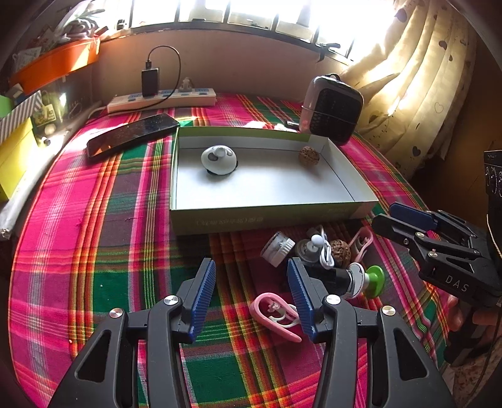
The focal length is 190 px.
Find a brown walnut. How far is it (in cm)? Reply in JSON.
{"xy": [308, 155], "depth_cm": 26.1}
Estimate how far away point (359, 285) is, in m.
0.14
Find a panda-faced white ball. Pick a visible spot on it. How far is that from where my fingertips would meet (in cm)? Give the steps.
Where the fingertips would meet: at (250, 263), depth ≈ 13.1 cm
Panda-faced white ball: at (219, 159), depth ≈ 21.9 cm
Ahead = object depth - fingertip depth = 21.9 - 13.1 = 8.8 cm
Right of the fingertips ≈ -3.7 cm
Down from the fingertips ≈ -9.8 cm
Straight-line distance = √(ahead² + right² + down²) = √(8.8² + (-3.7)² + (-9.8)²) = 13.7 cm
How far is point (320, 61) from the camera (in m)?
0.44
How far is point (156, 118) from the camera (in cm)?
28.4
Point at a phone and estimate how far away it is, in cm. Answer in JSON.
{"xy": [132, 134], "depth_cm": 24.1}
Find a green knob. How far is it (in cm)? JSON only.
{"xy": [375, 281], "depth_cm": 14.4}
